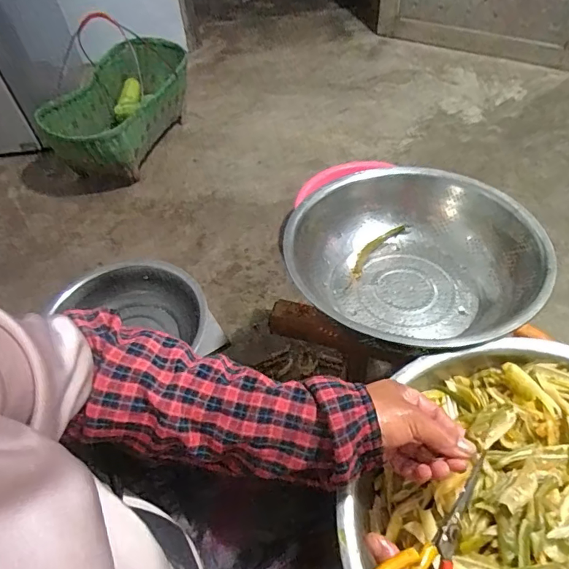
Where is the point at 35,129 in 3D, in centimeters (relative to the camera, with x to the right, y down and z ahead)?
(-76.2, -47.5, 142.8)

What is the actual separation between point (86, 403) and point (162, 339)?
0.076 m

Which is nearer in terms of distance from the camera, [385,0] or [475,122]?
[475,122]

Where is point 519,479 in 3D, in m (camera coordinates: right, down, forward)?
(0.212, 0.176, 0.421)

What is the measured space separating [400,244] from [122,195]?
95.1 cm

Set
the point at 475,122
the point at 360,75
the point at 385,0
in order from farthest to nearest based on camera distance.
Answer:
the point at 385,0 → the point at 360,75 → the point at 475,122

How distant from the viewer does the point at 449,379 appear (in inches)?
20.48

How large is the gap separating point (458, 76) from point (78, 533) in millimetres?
1941

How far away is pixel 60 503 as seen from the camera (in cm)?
25.7

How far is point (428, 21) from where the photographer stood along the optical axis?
191.6cm

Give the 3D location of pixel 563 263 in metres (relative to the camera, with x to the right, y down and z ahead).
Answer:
(0.694, -0.053, 1.161)

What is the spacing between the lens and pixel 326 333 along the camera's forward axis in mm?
651

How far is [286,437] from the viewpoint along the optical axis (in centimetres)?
36.4

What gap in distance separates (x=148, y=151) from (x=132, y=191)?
15.7 cm

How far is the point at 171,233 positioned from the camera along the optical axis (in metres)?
1.295

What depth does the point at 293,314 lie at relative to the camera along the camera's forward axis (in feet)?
2.182

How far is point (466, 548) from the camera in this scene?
1.299ft

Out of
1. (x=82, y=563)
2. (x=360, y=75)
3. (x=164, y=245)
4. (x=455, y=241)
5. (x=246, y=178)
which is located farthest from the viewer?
(x=360, y=75)

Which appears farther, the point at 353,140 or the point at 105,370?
the point at 353,140

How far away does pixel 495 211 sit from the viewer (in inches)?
26.24

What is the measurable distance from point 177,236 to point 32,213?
1.514ft

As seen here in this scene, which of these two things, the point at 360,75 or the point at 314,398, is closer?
the point at 314,398

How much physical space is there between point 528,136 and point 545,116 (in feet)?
0.480
